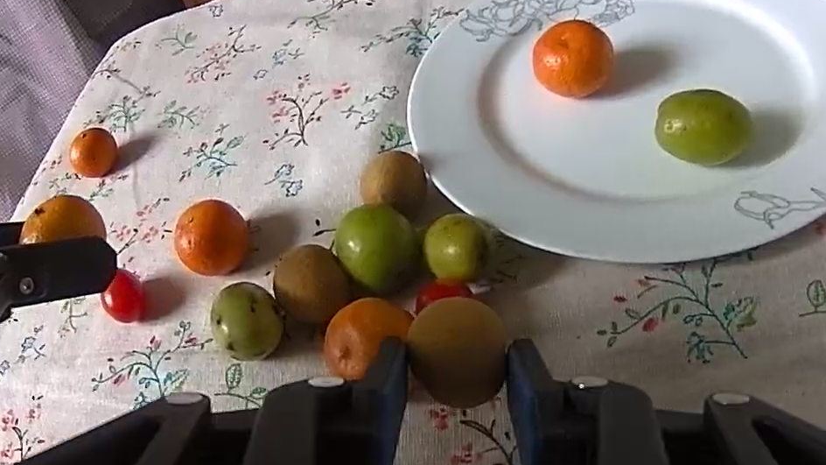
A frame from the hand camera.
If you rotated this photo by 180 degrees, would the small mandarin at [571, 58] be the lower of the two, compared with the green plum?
yes
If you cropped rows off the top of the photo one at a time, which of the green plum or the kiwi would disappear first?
the green plum
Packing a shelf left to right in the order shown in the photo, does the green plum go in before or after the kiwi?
after
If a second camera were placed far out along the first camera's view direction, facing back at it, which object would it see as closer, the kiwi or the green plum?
the green plum
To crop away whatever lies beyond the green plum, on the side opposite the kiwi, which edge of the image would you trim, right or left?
right
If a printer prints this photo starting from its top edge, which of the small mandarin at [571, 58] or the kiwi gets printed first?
the small mandarin
